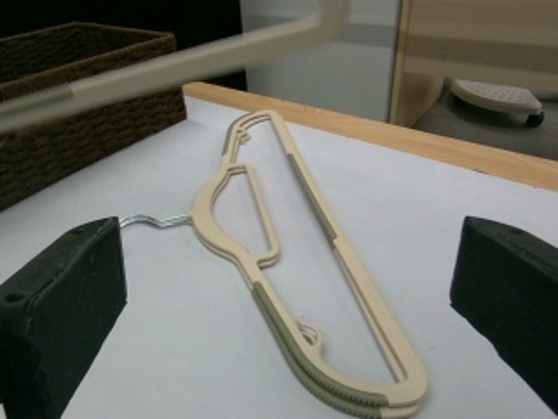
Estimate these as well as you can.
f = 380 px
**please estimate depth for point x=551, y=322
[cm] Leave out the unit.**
7.4

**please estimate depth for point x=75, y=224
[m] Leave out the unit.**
0.371

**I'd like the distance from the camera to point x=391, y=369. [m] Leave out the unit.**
0.236

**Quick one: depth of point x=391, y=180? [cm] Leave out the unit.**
39.5

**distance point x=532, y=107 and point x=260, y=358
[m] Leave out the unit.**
1.809

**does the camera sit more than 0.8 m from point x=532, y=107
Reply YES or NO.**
YES

